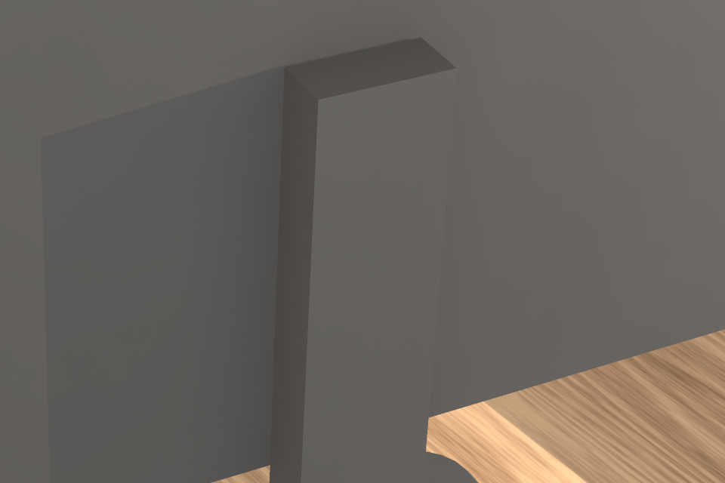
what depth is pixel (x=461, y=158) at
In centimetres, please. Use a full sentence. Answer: Relative to the camera, pixel (x=461, y=158) sits at a depth of 90.4 cm.
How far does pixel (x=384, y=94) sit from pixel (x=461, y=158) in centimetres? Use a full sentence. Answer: The distance separating pixel (x=461, y=158) and pixel (x=384, y=94) is roughly 7.9 cm.
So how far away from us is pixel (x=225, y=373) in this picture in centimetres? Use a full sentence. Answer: The range from the camera to pixel (x=225, y=373) is 90.0 cm.
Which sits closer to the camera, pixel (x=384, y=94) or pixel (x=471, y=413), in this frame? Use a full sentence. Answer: Comparing pixel (x=384, y=94) and pixel (x=471, y=413), the smaller distance from the camera belongs to pixel (x=384, y=94).
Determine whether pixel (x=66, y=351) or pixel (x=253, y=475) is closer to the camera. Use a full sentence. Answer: Of pixel (x=66, y=351) and pixel (x=253, y=475), nearest the camera position is pixel (x=66, y=351).
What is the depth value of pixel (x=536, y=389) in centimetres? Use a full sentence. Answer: Pixel (x=536, y=389) has a depth from the camera of 116.1 cm.
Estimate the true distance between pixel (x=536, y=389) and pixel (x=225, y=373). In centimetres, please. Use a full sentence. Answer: Pixel (x=225, y=373) lies at a distance from pixel (x=536, y=389) of about 29.5 cm.
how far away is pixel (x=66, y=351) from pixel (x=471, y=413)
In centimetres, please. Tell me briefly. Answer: Straight-line distance, pixel (x=471, y=413) to pixel (x=66, y=351): 32.9 cm.
